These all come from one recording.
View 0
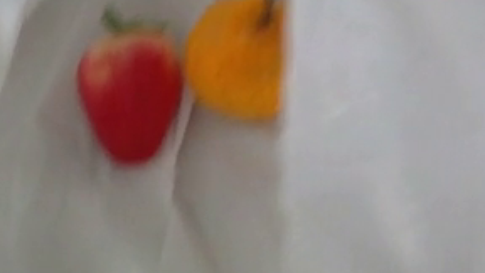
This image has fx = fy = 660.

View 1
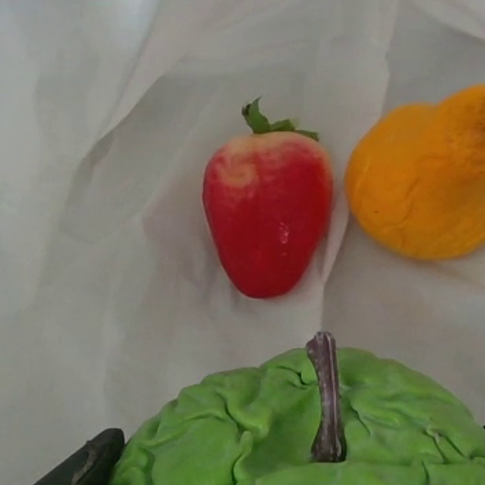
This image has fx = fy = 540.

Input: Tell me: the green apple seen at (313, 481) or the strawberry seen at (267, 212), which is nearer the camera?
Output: the green apple
